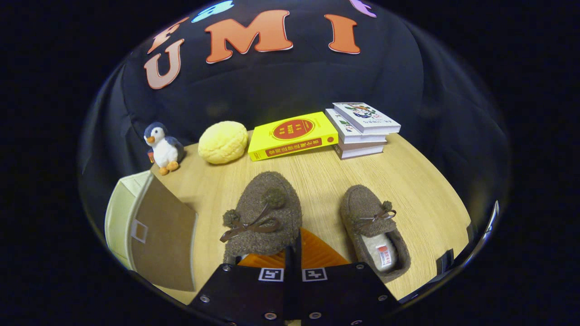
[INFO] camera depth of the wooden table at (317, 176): 14.3 inches
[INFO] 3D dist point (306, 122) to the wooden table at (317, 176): 8.8 inches
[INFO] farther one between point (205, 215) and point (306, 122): Point (306, 122)
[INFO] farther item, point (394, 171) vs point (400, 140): Point (400, 140)
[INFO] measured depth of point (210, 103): 20.8 inches
